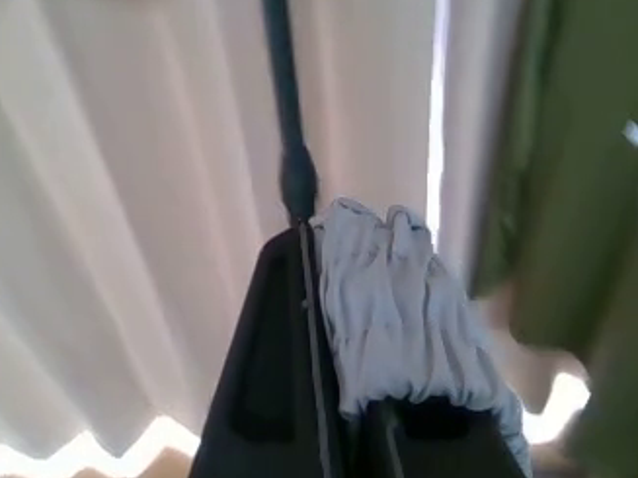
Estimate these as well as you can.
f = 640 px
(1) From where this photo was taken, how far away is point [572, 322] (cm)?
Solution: 65.2
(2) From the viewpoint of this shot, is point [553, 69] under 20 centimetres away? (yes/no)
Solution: no
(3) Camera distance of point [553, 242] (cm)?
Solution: 59.1
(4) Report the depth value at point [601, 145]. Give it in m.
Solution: 0.495
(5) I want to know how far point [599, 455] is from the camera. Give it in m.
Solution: 0.738
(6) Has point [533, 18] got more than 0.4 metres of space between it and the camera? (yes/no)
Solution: yes
